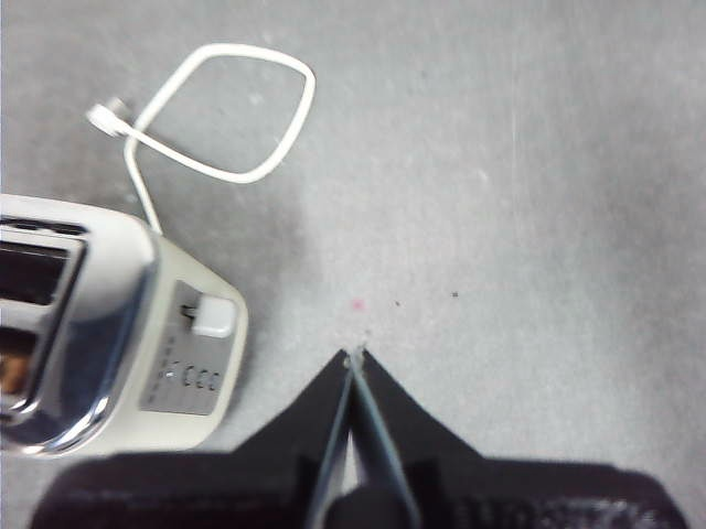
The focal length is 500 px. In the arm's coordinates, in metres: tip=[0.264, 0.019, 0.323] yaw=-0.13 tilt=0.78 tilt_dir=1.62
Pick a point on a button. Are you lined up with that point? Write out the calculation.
Button: pixel (211, 317)
Going straight down, the gripper lands at: (419, 433)
Gap right in the image ≈ -0.122 m
Gap up in the image ≈ 0.060 m
Image right, in the arm's axes = (cos(yaw), sin(yaw)) = (cos(-0.13), sin(-0.13)) = (0.992, -0.130)
Image up, in the arm's axes = (-sin(yaw), cos(yaw)) = (0.130, 0.992)
Move = gap right · image right + gap up · image up = -0.122 · (0.992, -0.130) + 0.060 · (0.130, 0.992) = (-0.113, 0.075) m
Target = tip + move = (0.264, 0.019) + (-0.113, 0.075) = (0.151, 0.094) m
Length of the move = √((-0.113)² + 0.075²) = 0.136 m
Lined up (within 0.02 m)? 0.136 ≥ 0.02, so no
